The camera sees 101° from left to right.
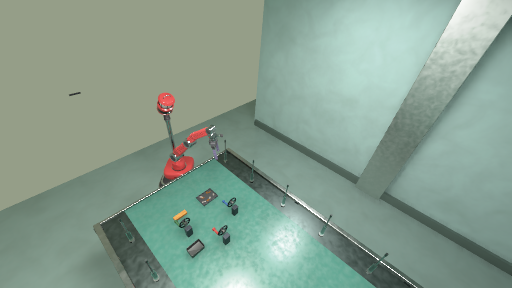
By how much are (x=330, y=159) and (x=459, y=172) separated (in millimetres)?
1723

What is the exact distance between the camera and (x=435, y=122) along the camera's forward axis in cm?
259.1

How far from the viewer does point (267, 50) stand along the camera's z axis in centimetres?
382.5

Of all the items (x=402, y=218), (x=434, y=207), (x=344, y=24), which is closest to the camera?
(x=344, y=24)

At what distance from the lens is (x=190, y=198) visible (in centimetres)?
222.5

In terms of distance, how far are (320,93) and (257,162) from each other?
163.5 cm

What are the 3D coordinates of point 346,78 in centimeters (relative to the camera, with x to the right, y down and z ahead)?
(132.4, -95.8, 308.9)

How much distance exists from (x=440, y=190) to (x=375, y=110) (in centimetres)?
138.1

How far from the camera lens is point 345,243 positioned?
6.480 feet

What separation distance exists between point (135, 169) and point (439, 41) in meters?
4.44

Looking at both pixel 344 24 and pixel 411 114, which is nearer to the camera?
pixel 411 114

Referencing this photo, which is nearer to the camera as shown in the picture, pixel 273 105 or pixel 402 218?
pixel 402 218

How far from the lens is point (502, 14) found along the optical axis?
6.039 feet

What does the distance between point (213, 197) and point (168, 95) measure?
113.8 cm

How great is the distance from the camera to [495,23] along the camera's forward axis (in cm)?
188.7

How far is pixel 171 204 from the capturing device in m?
2.15

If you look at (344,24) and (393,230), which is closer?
(344,24)

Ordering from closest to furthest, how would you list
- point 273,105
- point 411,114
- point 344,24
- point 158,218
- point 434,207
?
point 158,218, point 411,114, point 344,24, point 434,207, point 273,105

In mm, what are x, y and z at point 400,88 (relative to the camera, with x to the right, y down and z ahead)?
(1839, -706, 2687)

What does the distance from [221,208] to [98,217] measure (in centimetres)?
196.3

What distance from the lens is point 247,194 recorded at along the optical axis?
2.32 m

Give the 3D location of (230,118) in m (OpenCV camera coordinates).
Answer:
(-0.609, -0.609, 5.039)

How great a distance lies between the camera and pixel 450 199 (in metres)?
2.84
